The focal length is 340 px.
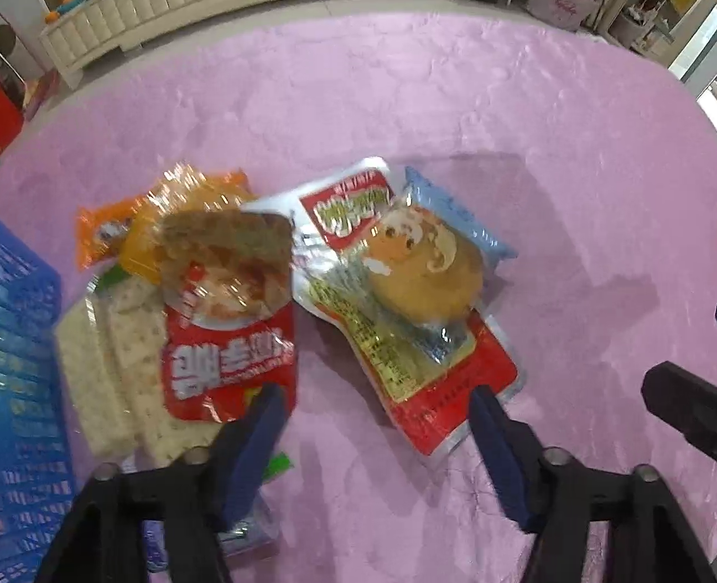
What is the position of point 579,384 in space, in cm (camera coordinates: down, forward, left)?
(4.1, 12.3, -9.7)

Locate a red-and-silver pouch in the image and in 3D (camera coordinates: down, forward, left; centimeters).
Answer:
(424,382), at (3.4, 12.5, -2.5)

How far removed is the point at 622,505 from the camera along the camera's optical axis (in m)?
0.047

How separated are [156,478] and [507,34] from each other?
1.149 feet

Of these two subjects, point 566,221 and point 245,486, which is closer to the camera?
point 245,486

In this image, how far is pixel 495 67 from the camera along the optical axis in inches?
7.44

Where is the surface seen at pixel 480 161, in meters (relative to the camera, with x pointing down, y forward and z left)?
(-0.067, 0.158, -0.062)

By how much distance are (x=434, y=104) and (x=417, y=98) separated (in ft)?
0.033

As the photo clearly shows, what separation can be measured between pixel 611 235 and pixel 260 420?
0.614 ft

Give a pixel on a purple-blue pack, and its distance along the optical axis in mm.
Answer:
(247,531), 92 mm

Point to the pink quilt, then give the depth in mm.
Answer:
[479, 94], 177 mm

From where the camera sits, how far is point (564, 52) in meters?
0.208

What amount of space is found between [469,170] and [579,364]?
10.7 centimetres

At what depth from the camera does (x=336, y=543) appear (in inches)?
4.12

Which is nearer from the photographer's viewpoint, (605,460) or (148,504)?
(148,504)

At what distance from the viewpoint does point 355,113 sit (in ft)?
0.552

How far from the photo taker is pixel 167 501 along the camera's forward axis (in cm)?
5.6

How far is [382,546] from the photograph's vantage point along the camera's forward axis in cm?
10.4

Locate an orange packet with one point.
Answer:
(109, 227)

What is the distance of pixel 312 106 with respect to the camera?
0.171 m

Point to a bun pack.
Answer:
[424,271]

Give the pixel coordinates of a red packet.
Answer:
(228,349)

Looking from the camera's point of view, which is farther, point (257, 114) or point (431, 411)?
point (257, 114)
